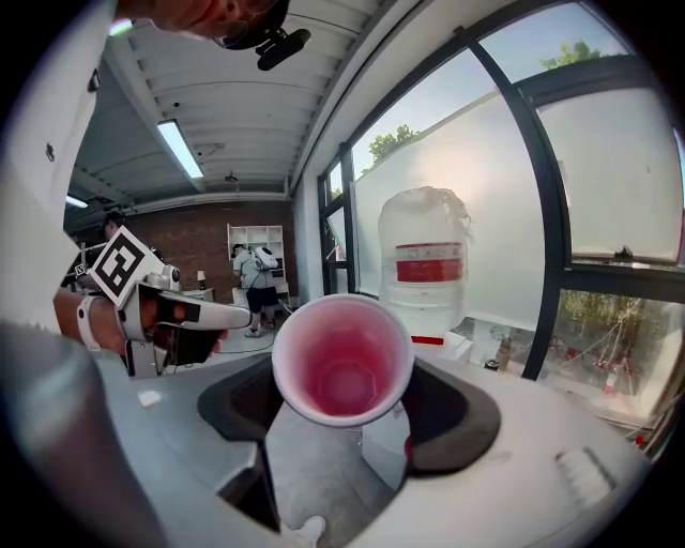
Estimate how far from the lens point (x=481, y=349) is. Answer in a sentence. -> The distance between the lens and point (x=481, y=349) is 74.8 cm.
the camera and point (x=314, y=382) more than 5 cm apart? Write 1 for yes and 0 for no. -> 1
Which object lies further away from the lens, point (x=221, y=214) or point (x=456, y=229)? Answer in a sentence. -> Between point (x=456, y=229) and point (x=221, y=214), the one that lies farther from the camera is point (x=221, y=214).
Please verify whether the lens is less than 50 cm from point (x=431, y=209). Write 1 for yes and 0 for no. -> 1
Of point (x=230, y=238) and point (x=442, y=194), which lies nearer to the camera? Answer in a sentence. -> For point (x=230, y=238) versus point (x=442, y=194), closer to the camera is point (x=442, y=194).
